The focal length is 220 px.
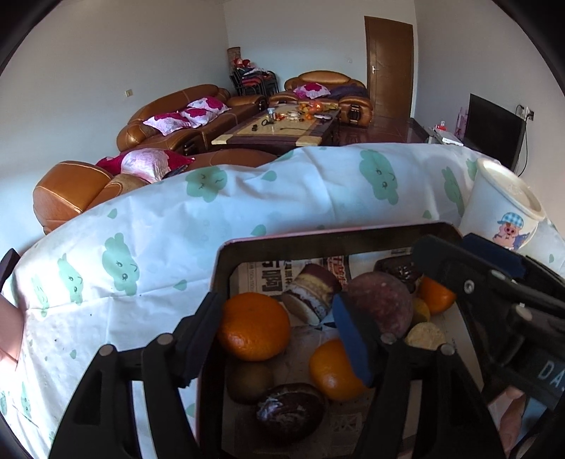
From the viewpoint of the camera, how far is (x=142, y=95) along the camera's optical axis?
187.1 cm

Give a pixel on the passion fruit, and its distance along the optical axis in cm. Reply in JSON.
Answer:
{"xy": [383, 304], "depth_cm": 10.7}

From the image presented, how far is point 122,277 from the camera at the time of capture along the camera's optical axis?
0.185 meters

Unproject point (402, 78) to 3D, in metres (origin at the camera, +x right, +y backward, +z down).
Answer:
(2.311, -2.588, -2.985)

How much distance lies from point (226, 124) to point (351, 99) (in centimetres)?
183.1

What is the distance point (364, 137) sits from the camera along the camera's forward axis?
2569 mm

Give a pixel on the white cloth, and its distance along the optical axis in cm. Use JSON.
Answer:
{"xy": [141, 230], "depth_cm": 18.1}

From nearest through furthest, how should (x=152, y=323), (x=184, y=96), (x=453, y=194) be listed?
(x=152, y=323)
(x=453, y=194)
(x=184, y=96)

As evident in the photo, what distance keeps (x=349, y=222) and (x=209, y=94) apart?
3.436 metres

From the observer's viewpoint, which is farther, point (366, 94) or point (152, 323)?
point (366, 94)

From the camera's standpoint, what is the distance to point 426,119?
97.83 inches

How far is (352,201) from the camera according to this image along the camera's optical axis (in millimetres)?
194

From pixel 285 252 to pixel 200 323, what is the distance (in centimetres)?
9.4

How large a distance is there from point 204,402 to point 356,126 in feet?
11.498

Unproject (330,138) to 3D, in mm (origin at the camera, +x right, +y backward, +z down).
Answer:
(446, -1587, -844)

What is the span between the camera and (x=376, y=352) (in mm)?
68

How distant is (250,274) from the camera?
0.173 m

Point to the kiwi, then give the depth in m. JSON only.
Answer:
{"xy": [249, 380], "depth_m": 0.106}

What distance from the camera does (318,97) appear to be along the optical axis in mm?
2677

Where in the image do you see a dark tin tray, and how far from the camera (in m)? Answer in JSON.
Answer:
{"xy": [318, 236], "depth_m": 0.154}

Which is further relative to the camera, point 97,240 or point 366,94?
point 366,94
